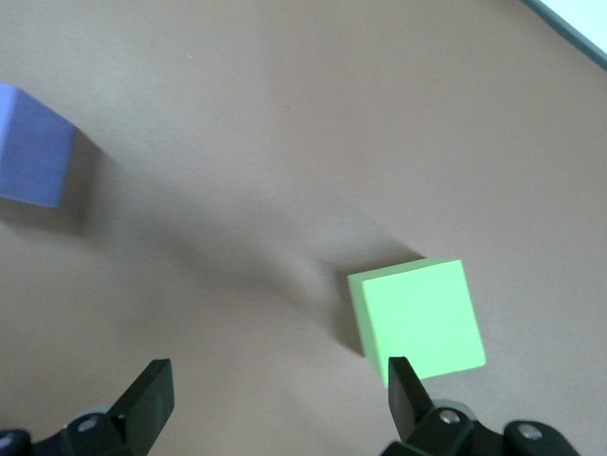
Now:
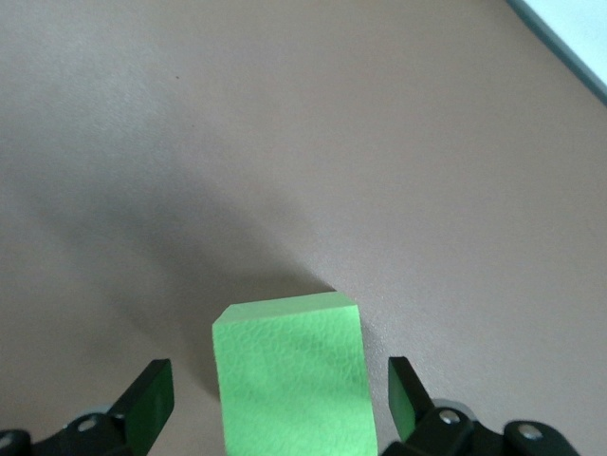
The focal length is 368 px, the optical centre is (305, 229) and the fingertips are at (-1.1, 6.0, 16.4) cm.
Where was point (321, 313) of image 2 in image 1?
[433, 268]
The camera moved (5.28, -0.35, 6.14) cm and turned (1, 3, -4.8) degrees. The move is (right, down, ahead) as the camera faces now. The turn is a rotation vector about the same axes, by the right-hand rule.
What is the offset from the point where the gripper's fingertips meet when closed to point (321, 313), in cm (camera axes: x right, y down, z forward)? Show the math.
Same point in image 1: (433, 268)
Lens distortion: small
Without the rotation = (433, 268) rotated by (-1, -3, 4.8) degrees = (408, 283)
Parallax in x = 408 - 321 = 87 px
Pixels from centre = 408 - 305 = 103 px
Depth = (focal length × move right - pixels from centre × move ahead) / parallax = (368 × 5.28 - 103 × 6.14) / 87 = (1943.04 - 632.42) / 87 = 1310.62 / 87 = 15.1 cm
Right of the camera = (x - centre x) × depth / focal length = (321 - 305) × 15.1 / 368 = 0.7 cm
Down from the camera = (y - centre y) × depth / focal length = (313 - 229) × 15.1 / 368 = 3.4 cm
Offset = (right, down, depth) - fingertips = (0.7, 3.4, 15.1) - (-1.1, 6.0, 16.4) = (1.8, -2.6, -1.3) cm
Would the fingertips close on that exact spot? no
